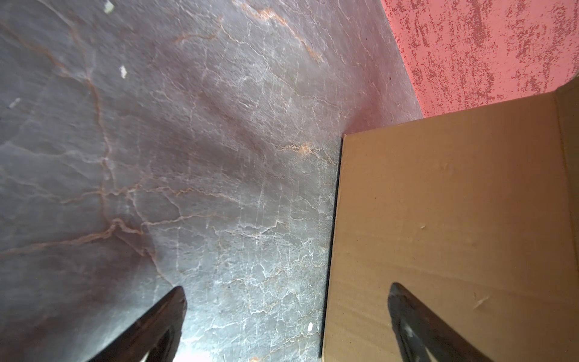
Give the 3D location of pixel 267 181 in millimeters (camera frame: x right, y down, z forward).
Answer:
(-16, 1, 168)

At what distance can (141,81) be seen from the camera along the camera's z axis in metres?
0.110

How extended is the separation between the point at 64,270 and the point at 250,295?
104 mm

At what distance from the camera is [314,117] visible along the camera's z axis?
216 millimetres

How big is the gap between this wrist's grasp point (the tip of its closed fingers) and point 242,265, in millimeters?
63

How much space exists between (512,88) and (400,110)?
0.910 ft

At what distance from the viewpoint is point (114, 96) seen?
101mm

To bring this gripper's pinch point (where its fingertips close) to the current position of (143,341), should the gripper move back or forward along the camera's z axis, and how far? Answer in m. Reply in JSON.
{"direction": "back", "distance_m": 0.026}

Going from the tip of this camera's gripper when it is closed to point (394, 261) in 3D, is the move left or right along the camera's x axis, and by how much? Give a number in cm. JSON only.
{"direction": "right", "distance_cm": 8.9}

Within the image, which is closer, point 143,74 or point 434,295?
point 143,74

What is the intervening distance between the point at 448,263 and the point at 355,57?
0.858 ft

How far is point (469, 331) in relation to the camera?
12.8 cm

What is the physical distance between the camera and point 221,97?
14.2cm

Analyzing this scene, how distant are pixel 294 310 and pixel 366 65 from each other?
0.325 m

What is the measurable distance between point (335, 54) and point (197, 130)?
20.3 centimetres

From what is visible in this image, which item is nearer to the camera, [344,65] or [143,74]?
[143,74]

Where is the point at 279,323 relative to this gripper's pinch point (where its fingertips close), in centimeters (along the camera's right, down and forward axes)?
(-0.6, 6.2, 7.7)

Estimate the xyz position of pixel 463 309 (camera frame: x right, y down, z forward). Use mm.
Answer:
(115, 79, 132)

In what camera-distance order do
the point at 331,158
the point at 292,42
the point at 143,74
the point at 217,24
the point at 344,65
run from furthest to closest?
the point at 344,65 → the point at 331,158 → the point at 292,42 → the point at 217,24 → the point at 143,74

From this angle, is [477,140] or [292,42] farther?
[292,42]

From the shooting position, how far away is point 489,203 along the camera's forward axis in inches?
5.21

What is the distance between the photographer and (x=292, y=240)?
0.186 metres

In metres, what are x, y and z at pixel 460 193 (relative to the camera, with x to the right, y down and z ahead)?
(0.123, 0.009, 0.144)

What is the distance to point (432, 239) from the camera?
0.151 meters

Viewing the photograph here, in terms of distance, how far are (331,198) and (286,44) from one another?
0.503ft

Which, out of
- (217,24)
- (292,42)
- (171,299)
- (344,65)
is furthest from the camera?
(344,65)

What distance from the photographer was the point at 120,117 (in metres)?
0.103
